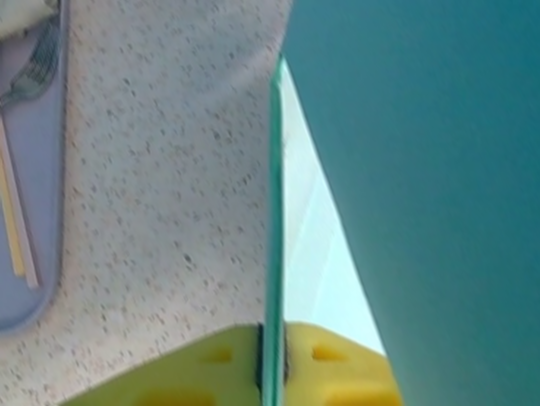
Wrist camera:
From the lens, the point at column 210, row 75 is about 0.405m away.
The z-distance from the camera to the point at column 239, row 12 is 0.416m.
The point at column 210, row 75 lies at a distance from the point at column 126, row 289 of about 0.158m.
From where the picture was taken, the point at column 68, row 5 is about 0.441m away.
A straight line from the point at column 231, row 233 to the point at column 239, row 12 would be 0.168m long.
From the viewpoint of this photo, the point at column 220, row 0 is 0.421m away.
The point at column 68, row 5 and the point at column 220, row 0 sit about 0.126m from each other.
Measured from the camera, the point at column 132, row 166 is 0.393m away.
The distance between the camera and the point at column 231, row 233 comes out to 0.370m.
